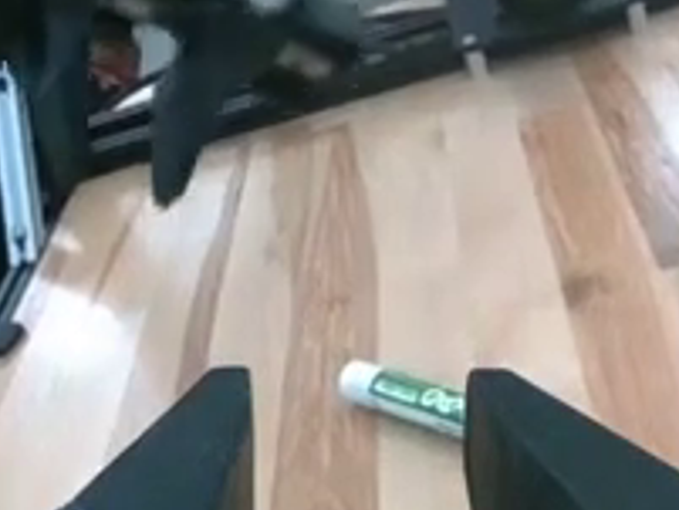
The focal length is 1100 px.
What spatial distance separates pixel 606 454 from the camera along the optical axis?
3.39 inches

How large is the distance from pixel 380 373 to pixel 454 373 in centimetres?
3.5

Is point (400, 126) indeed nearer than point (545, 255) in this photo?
No

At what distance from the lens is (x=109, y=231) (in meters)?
0.72

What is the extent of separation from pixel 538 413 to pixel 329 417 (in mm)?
395

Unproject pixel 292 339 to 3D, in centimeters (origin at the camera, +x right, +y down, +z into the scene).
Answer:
(-2.5, 4.2, 54.7)

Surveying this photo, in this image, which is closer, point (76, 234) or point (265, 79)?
point (265, 79)

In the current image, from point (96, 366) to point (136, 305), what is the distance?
0.179 feet

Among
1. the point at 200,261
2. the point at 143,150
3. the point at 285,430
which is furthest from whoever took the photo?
the point at 143,150

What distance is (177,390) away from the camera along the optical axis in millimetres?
541

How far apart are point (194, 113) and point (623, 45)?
1.280ft

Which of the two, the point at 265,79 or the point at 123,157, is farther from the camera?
the point at 123,157

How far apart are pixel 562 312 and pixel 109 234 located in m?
0.34

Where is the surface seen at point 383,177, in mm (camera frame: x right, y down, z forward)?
(25, -47, 665)

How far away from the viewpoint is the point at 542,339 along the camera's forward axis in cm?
48.6

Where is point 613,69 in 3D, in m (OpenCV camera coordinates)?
(0.167, -0.115, 0.686)

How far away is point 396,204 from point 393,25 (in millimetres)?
227

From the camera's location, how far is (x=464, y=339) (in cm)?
50.3

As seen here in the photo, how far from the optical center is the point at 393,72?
2.511 feet

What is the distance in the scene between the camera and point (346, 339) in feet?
1.75

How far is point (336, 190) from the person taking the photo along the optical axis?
26.25 inches

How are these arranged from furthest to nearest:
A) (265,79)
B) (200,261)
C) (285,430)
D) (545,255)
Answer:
(200,261) > (545,255) > (285,430) > (265,79)

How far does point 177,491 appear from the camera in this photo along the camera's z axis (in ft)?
0.26
